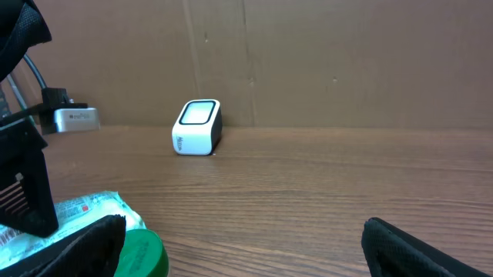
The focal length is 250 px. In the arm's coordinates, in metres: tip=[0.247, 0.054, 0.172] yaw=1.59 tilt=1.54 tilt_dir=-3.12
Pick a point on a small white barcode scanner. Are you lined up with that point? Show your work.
Small white barcode scanner: pixel (197, 128)
Going straight down, the gripper lands: below the picture
Error right in the picture ≈ -0.111 m
Error up in the picture ≈ 0.407 m
Picture right, in the arm's axes = (cos(yaw), sin(yaw)) = (cos(1.59), sin(1.59)) = (-0.019, 1.000)
Picture up, in the arm's axes = (-sin(yaw), cos(yaw)) = (-1.000, -0.019)
Move = error right · picture right + error up · picture up = -0.111 · (-0.019, 1.000) + 0.407 · (-1.000, -0.019) = (-0.405, -0.119) m
Goal = tip + move = (0.247, 0.054) + (-0.405, -0.119) = (-0.158, -0.065) m
Distance to move = √((-0.405)² + (-0.119)²) = 0.422 m
Lined up (within 0.02 m)? 0.422 ≥ 0.02, so no
